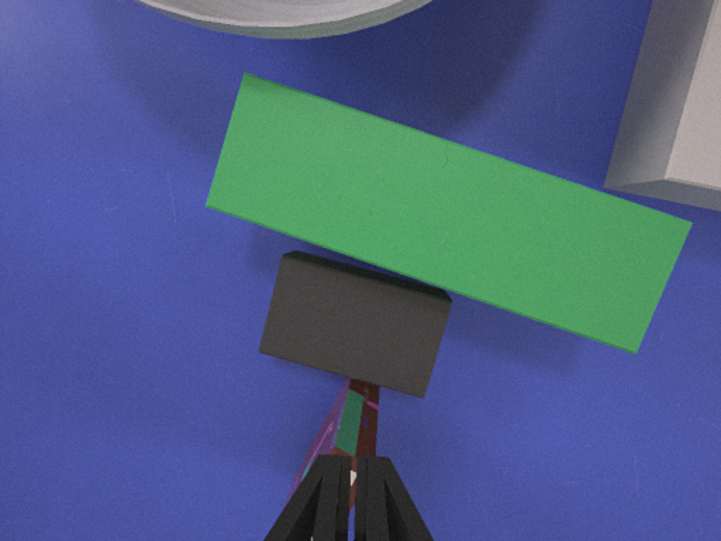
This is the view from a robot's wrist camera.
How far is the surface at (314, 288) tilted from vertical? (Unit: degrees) 90°
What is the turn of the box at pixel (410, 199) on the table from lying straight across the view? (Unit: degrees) 19°
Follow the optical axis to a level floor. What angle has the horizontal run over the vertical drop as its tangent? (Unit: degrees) 7°
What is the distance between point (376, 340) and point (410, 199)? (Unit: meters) 0.05 m
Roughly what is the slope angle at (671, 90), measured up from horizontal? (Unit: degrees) 90°
